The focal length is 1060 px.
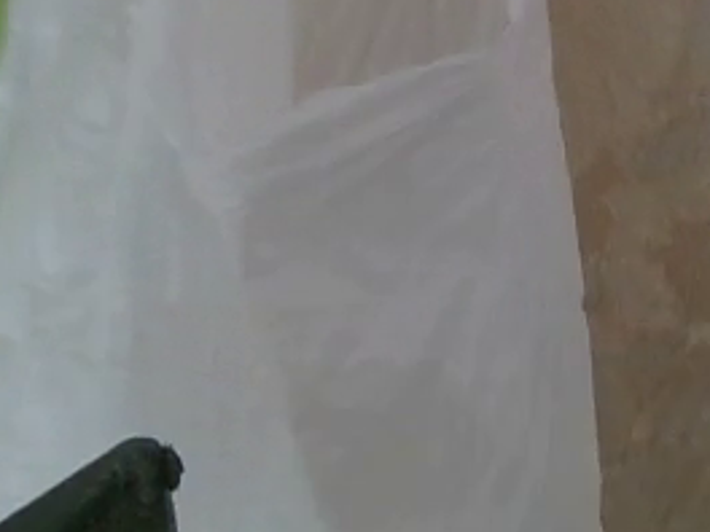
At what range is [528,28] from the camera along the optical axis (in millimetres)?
145

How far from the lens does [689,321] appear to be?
0.435 ft

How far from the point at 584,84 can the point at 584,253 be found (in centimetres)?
2.3

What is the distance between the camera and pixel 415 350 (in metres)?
0.154

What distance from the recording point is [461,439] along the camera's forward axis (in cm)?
15.0

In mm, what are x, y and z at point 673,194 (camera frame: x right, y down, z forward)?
(41, -9, 134)

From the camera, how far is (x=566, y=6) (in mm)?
142

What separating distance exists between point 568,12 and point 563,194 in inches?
1.00

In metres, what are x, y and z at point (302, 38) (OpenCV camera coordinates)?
(-0.008, -0.036, 0.167)

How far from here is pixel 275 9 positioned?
0.555ft

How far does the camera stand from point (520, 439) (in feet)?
0.479

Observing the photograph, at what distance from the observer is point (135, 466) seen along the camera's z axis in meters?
0.098

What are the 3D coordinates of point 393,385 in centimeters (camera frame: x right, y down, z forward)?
(0.6, 1.7, 15.5)

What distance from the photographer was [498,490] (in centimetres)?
14.8
